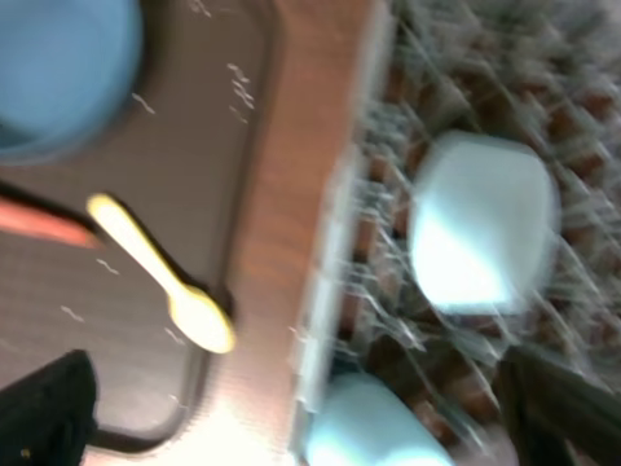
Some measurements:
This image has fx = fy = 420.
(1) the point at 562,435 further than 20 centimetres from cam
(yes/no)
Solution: No
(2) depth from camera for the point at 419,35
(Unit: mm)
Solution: I'd say 355 millimetres.
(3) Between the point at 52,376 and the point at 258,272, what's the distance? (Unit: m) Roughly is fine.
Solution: Straight line: 0.28 metres.
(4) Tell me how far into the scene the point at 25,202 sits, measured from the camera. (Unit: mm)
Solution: 358 millimetres, roughly.
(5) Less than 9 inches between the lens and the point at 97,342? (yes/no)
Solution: No
